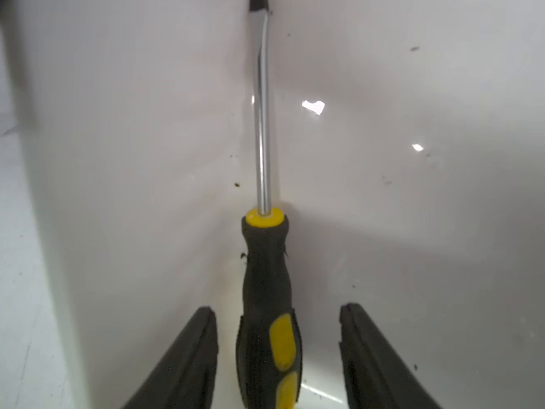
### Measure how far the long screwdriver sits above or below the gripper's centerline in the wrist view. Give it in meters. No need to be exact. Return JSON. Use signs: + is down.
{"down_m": 0.01}

